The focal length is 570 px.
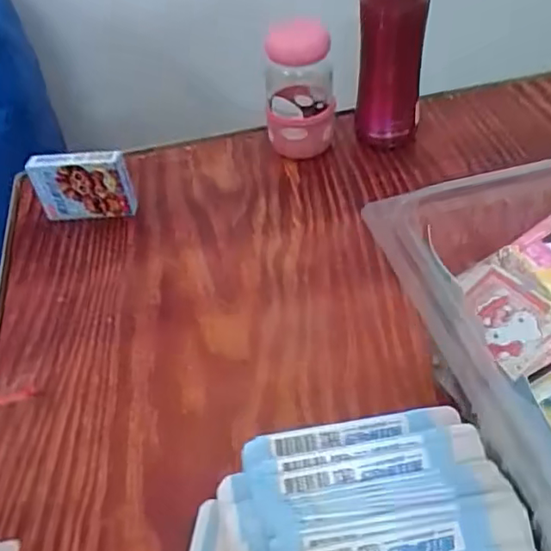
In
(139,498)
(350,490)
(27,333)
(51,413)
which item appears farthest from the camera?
(27,333)

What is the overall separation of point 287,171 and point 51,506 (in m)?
0.381

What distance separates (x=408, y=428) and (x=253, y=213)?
29.8 cm

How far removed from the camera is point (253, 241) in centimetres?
54.0

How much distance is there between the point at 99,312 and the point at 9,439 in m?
0.128

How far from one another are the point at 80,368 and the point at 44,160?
224 mm

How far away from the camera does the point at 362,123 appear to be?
63.3 centimetres

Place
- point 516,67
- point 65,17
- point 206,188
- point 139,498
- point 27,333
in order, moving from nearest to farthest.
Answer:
point 139,498
point 27,333
point 206,188
point 65,17
point 516,67

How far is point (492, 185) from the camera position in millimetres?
369

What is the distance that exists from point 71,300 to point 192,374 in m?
0.147

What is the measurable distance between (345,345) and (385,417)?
4.02 inches

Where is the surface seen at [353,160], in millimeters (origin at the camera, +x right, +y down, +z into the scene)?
(88, -130, 640)

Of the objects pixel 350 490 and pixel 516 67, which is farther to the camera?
pixel 516 67

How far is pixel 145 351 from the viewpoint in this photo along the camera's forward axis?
1.510 ft

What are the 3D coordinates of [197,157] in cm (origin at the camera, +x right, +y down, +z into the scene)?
(-8.9, -13.6, 64.9)

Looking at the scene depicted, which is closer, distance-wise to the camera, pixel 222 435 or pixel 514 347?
pixel 514 347

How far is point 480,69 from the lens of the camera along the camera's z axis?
0.878 metres

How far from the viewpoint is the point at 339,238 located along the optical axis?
0.538 m

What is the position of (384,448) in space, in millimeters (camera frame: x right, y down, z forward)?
(62, 99, 322)

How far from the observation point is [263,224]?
0.552 meters

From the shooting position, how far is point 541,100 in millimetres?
708

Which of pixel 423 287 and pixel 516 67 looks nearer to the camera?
pixel 423 287

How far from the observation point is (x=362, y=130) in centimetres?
62.6
